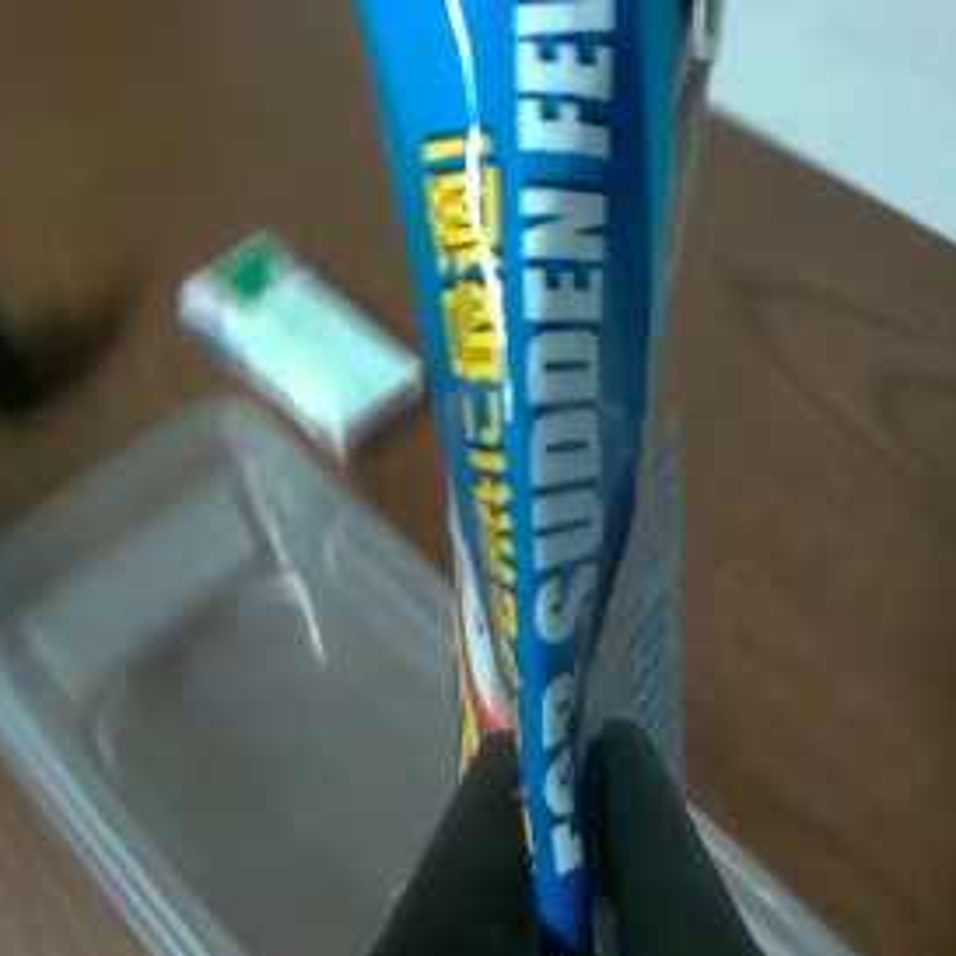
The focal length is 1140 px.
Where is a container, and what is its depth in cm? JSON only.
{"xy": [190, 635], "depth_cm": 47.7}
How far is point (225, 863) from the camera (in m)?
0.421
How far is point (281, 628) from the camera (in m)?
0.479
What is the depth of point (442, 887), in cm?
6.6
